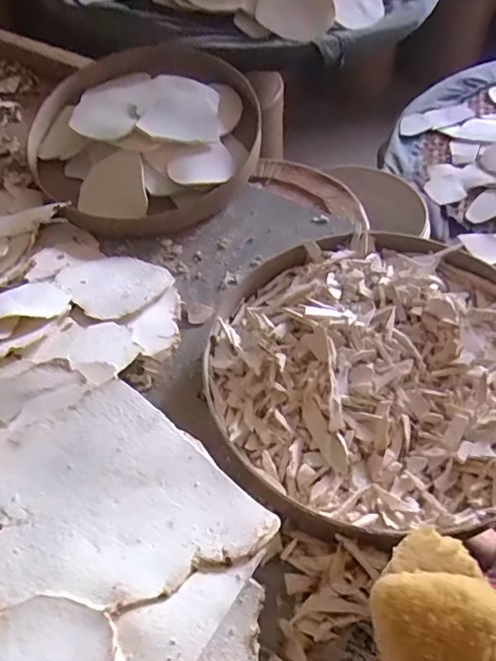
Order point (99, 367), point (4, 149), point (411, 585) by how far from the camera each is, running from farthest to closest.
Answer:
1. point (4, 149)
2. point (99, 367)
3. point (411, 585)

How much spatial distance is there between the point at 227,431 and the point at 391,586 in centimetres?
20.1

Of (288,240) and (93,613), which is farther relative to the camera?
(288,240)

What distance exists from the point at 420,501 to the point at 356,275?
0.688 feet

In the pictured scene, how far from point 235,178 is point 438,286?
0.939 ft

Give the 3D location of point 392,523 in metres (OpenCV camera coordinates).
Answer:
(0.105, 0.141, 0.357)

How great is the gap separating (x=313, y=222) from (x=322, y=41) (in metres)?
0.47

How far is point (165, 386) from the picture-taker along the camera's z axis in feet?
1.57

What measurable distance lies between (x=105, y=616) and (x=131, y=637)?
0.061 ft

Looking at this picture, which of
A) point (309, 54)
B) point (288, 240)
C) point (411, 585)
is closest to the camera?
point (411, 585)

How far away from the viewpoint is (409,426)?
39.7cm

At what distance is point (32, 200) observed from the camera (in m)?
0.63

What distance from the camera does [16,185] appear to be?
63.7 centimetres

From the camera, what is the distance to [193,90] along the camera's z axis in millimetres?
644

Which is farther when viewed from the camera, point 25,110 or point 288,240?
point 25,110

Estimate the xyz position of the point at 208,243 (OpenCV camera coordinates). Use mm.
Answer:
(-48, -105, 594)

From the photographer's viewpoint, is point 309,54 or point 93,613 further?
point 309,54

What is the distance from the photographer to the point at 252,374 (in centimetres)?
43.2

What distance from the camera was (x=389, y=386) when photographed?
416 millimetres

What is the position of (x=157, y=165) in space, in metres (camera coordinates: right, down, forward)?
(-0.112, -0.205, 0.609)

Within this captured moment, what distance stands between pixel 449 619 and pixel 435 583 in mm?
15

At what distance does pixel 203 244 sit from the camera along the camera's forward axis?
59.3 cm

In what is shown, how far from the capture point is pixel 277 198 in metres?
0.63
